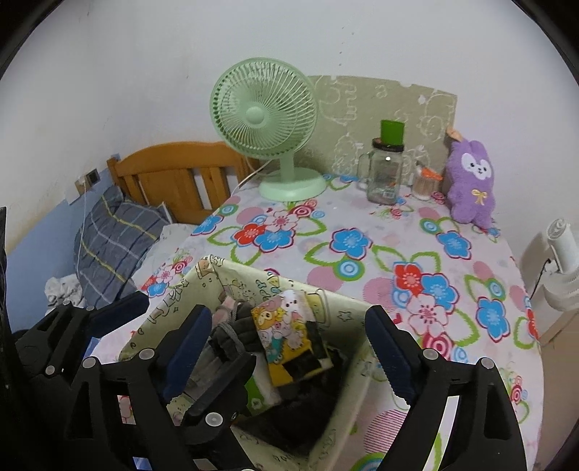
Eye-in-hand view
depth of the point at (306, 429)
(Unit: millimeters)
The scene depth at the point at (306, 429) is 133 mm.
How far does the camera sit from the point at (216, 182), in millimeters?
The point at (216, 182) appears at a camera distance of 740 mm.
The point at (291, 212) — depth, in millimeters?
The scene depth at the point at (291, 212) is 469 mm.
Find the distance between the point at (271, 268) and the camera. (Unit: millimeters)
The camera is separated from the point at (271, 268) by 352 mm.
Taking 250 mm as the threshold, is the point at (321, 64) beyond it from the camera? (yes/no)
Yes
